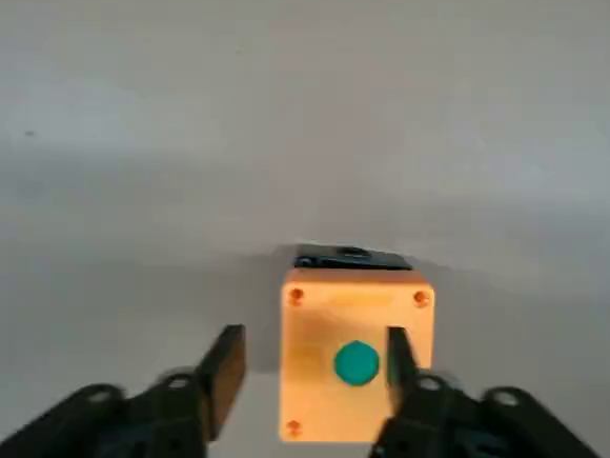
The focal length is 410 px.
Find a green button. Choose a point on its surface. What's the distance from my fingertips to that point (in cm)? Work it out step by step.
Where the fingertips would meet: pixel (316, 343), depth ≈ 15.6 cm
Green button: pixel (356, 360), depth ≈ 18.8 cm
Ahead = object depth − fingertip depth = 18.8 − 15.6 = 3.2 cm
Right of the fingertips ≈ 1.6 cm
Down from the fingertips ≈ 1.8 cm
Distance = √(ahead² + right² + down²) = √(3.2² + 1.6² + 1.8²) = 4.0 cm
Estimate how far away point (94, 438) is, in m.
0.093
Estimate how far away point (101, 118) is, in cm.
25.1
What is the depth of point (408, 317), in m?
0.190
